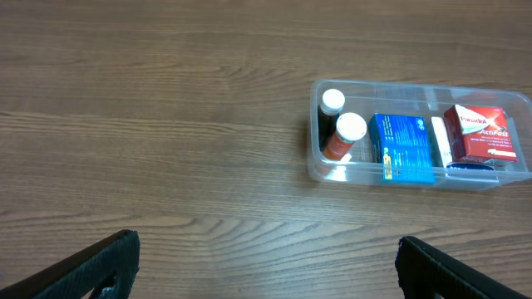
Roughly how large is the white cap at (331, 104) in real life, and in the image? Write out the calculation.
Real span ≈ 3.3 cm
Edges: (328, 114), (336, 90)
Apparent span = sqrt((336 - 328)^2 + (114 - 90)^2) = 25 px
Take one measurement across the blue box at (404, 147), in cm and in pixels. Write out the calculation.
Real span ≈ 8.3 cm
Edges: (373, 153), (428, 144)
Apparent span = sqrt((428 - 373)^2 + (153 - 144)^2) = 56 px
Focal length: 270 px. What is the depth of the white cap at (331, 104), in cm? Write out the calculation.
Distance = focal length * real span / apparent span = 270 * 3.3 / 25 = 35.6 cm
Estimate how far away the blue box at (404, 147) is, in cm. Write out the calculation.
Distance = focal length * real span / apparent span = 270 * 8.3 / 56 = 40.0 cm
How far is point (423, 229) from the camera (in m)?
0.401
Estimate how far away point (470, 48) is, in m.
0.557
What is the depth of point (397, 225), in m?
0.402
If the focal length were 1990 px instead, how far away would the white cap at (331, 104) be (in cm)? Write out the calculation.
Distance = focal length * real span / apparent span = 1990 * 3.3 / 25 = 262.7 cm
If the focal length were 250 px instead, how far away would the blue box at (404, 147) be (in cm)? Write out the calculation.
Distance = focal length * real span / apparent span = 250 * 8.3 / 56 = 37.1 cm
